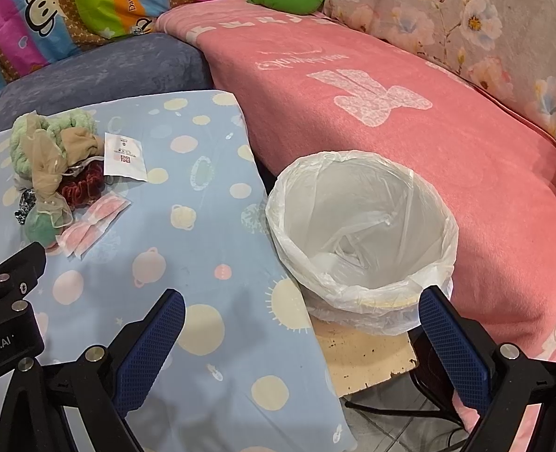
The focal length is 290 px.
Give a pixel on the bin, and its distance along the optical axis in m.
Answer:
[362, 234], 0.527 m

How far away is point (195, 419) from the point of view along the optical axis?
0.217 metres

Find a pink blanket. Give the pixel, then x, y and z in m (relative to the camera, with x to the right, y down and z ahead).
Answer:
(418, 122), at (0.284, -0.210, 0.514)

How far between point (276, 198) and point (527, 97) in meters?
0.905

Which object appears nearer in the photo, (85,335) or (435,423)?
(85,335)

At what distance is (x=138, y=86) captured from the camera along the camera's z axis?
69.5 centimetres

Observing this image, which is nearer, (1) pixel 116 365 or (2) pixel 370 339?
(1) pixel 116 365

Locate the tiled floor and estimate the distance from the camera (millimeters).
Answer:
(394, 449), 737 millimeters

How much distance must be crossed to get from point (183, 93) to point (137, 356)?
61.3 centimetres

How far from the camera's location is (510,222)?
36.5 centimetres

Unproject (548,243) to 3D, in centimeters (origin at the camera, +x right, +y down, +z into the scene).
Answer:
(47.6, 4.1, 34.5)

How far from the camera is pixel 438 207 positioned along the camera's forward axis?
0.371 m

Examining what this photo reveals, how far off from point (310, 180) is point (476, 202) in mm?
276

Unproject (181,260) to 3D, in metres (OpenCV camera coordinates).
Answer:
(-0.111, 0.040, 0.319)

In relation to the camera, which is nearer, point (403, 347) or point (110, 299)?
point (110, 299)

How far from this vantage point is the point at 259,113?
0.629 meters

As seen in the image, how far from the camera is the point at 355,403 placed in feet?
2.783

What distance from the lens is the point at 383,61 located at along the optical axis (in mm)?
722

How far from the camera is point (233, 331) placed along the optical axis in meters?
0.277

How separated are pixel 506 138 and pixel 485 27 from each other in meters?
0.418
